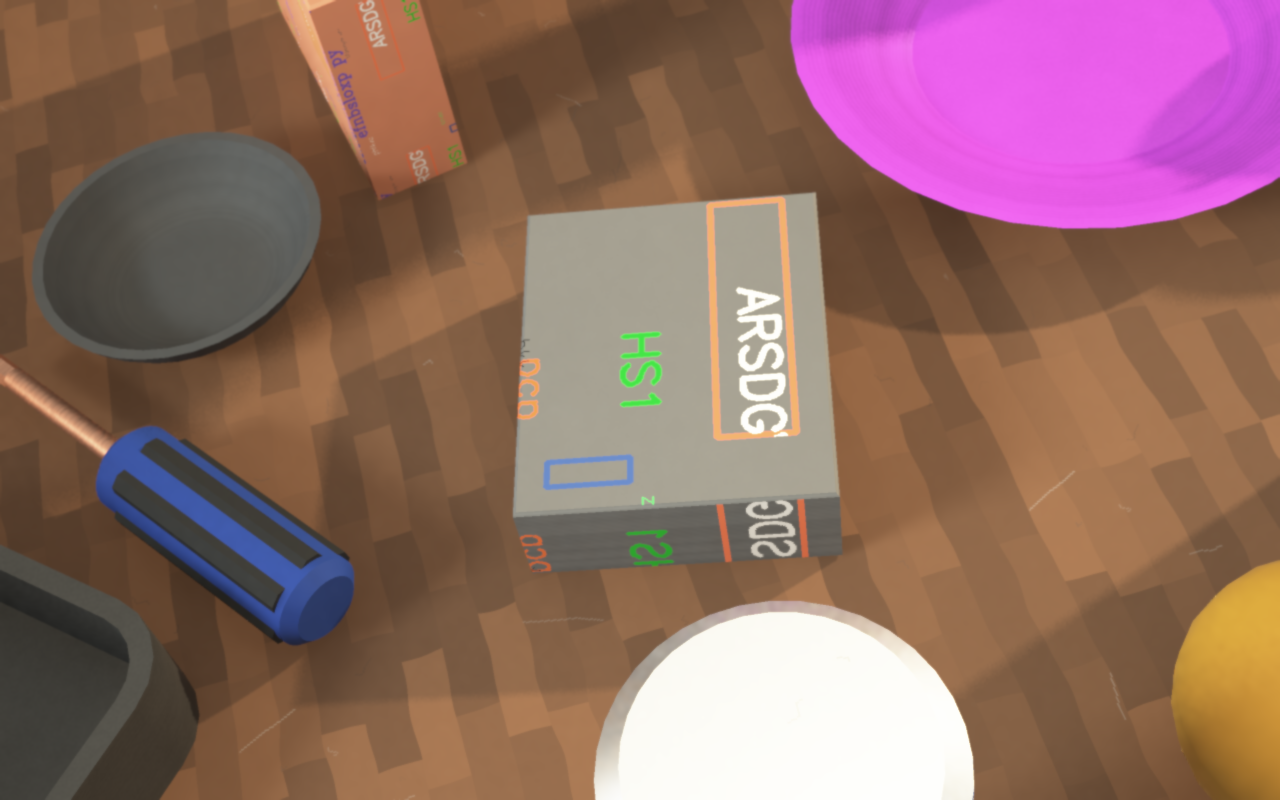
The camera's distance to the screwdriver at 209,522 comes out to 40 cm.
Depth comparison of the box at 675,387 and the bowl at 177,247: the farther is the bowl.
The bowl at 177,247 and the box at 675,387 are 16 cm apart.
